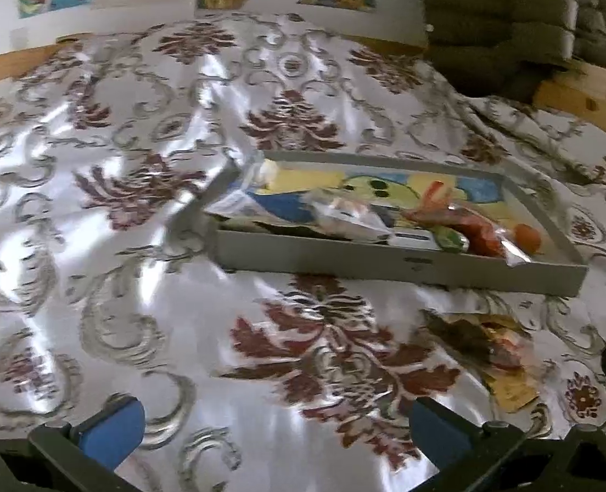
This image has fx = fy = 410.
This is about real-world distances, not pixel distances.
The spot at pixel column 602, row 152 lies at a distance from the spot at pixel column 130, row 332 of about 0.699 m.
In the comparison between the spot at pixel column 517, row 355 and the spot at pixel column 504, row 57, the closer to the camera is the spot at pixel column 517, row 355.
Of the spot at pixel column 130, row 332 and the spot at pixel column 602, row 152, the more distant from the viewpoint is the spot at pixel column 602, row 152.
